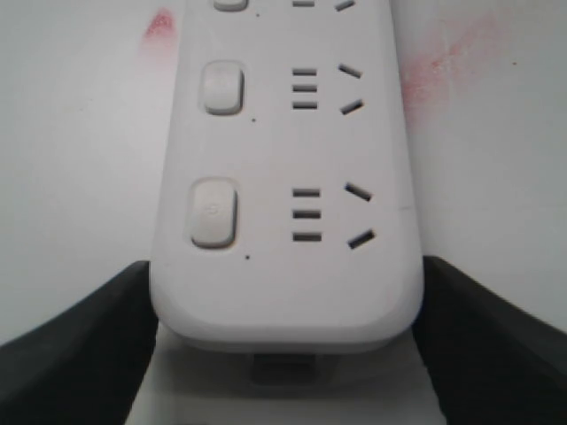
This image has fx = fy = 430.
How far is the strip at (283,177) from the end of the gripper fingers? Measured at the fingertips, my distance to the strip at (283,177) is 3.7 centimeters.
